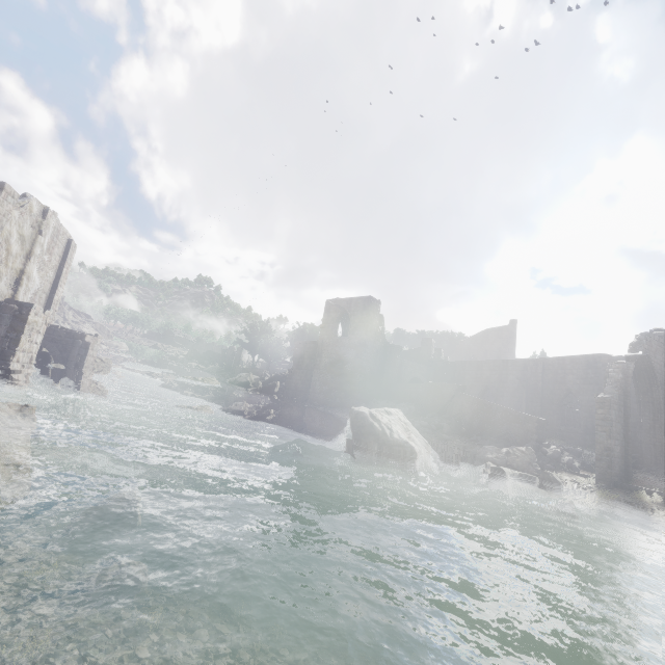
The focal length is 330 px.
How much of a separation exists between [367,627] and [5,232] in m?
23.6

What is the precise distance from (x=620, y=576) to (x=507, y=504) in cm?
349

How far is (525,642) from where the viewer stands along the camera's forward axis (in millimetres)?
6090

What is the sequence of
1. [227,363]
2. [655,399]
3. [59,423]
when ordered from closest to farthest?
[59,423]
[655,399]
[227,363]

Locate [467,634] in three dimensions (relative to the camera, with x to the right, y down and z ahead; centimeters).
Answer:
(244, 547, 603)

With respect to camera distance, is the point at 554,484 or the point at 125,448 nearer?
the point at 125,448

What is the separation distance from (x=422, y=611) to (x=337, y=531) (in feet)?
11.5

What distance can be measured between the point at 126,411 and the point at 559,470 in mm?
22727

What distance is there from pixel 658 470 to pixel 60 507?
23.5 metres

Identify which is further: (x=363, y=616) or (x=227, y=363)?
(x=227, y=363)

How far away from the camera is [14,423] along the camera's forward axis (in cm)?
772

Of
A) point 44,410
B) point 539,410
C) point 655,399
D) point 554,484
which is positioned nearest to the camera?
point 44,410

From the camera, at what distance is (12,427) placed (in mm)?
7520

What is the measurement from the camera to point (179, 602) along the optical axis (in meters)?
4.93

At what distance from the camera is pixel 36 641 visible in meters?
3.57

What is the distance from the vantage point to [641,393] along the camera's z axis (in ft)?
56.5

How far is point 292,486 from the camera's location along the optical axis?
12.8 meters

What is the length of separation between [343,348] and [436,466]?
1799 cm

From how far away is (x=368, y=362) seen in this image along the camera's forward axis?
32.8m

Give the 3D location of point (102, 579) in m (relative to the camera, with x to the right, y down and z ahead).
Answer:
(-3.17, 3.39, 4.57)

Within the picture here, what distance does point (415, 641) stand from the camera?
5527 millimetres

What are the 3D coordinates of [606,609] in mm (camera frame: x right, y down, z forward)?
(6266, 6337, 7609)

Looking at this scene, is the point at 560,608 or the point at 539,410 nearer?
the point at 560,608
